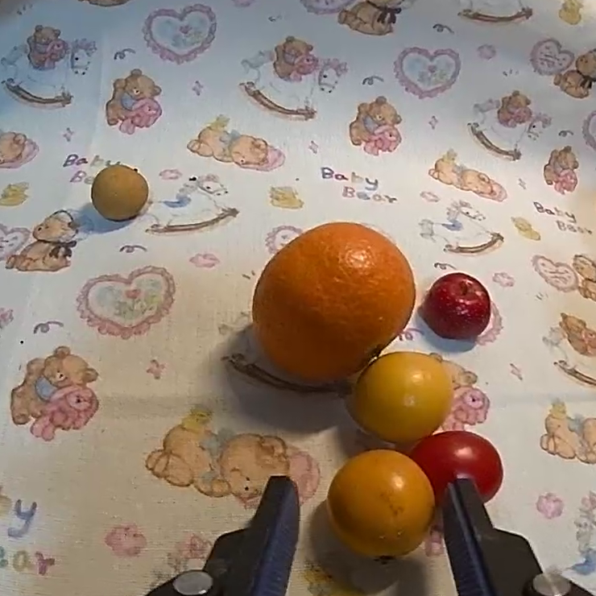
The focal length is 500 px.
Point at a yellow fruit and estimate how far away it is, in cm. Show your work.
Pixel: (403, 395)
Endpoints: (361, 374), (445, 417)
Size in the image = sqrt((445 - 361)^2 + (417 - 374)^2) = 94 px
Physical size: about 2.8 cm
Depth = focal length * physical size / size in the image = 500 * 2.8 / 94 = 14.9 cm
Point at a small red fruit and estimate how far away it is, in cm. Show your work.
Pixel: (456, 304)
Endpoints: (430, 286), (485, 330)
Size in the image = sqrt((485 - 430)^2 + (330 - 286)^2) = 70 px
Physical size: about 2.7 cm
Depth = focal length * physical size / size in the image = 500 * 2.7 / 70 = 19.3 cm
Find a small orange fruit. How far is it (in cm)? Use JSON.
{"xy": [382, 502], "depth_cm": 11.6}
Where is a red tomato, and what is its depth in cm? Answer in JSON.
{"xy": [460, 463], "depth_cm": 13.5}
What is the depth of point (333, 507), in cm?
12.1
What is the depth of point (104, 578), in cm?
10.6
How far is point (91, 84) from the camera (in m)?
0.193
